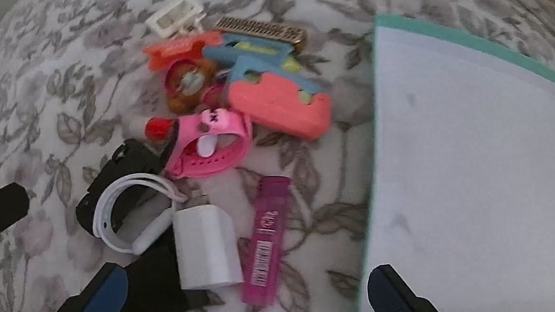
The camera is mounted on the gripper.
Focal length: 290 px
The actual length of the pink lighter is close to three inches.
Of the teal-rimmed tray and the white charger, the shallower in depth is the white charger.
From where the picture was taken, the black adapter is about six inches away.
